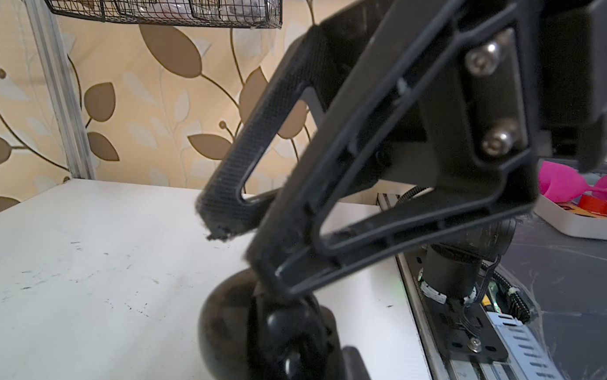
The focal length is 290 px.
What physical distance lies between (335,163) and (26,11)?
0.83m

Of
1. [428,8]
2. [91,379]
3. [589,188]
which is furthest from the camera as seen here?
[589,188]

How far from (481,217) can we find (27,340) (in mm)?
429

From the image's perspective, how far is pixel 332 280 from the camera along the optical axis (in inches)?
2.66

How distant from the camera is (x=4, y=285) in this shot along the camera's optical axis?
1.228ft

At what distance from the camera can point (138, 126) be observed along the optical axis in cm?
69.7

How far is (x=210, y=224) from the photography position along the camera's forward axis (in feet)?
0.31

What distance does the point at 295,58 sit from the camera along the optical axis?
0.11 meters

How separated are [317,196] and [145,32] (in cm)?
71.8

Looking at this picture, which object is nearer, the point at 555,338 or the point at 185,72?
the point at 555,338

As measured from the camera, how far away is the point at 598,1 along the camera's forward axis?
0.06m

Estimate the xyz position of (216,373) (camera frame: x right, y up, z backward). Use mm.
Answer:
(-21, -42, -71)

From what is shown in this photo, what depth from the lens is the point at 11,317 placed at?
32.9 cm

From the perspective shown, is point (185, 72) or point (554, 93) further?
point (185, 72)

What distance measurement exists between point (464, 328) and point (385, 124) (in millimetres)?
351

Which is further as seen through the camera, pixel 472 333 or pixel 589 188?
pixel 589 188

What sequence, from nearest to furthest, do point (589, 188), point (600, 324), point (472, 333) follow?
point (472, 333)
point (600, 324)
point (589, 188)

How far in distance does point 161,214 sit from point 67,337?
26.4cm

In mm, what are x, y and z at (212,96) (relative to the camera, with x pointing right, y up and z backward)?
(-201, 192, -655)

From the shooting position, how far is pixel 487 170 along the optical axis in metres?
0.08

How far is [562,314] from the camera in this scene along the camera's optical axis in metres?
0.36

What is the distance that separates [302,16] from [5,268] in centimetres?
60.8

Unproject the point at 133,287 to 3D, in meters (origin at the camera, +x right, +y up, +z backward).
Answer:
(-0.219, -0.118, -0.379)
